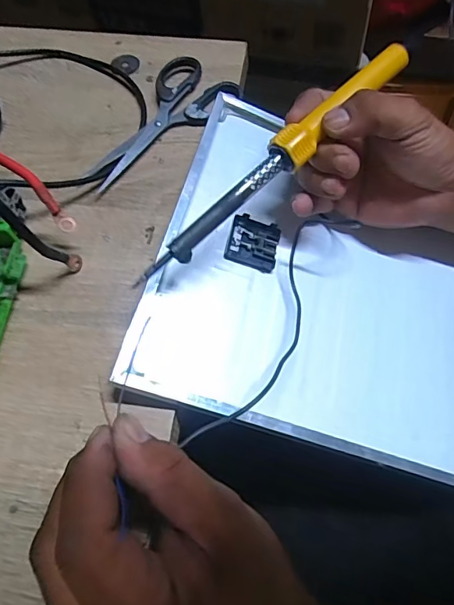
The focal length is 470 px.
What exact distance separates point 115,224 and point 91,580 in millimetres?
222

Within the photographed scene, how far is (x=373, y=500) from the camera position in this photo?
1.146 ft

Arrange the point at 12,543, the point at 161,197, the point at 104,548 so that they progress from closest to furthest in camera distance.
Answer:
the point at 104,548 < the point at 12,543 < the point at 161,197

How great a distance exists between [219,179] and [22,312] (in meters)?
0.161

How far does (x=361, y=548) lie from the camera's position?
0.343 metres

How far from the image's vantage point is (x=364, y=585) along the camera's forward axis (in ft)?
1.086

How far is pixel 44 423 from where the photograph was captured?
0.288 metres

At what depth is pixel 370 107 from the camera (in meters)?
0.268

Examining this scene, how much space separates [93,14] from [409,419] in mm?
623

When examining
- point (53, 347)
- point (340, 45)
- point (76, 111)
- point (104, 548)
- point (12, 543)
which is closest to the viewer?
point (104, 548)

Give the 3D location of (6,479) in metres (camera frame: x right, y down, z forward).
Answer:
(-0.120, 0.094, 0.279)

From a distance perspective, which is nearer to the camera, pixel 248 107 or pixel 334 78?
pixel 248 107

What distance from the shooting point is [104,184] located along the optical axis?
1.137 ft

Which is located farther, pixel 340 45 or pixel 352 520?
pixel 340 45

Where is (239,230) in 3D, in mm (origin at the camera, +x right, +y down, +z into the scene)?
(9, -52, 328)

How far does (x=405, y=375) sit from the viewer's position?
0.342 metres

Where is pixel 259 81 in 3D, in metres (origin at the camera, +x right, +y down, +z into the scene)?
(0.044, -0.305, 0.609)

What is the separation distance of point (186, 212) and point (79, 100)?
0.162 metres

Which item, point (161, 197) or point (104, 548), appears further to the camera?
point (161, 197)

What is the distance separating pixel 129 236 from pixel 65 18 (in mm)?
467

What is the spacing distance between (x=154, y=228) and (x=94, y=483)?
186mm

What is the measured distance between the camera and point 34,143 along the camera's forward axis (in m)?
0.371

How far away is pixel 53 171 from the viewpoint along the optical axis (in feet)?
1.180
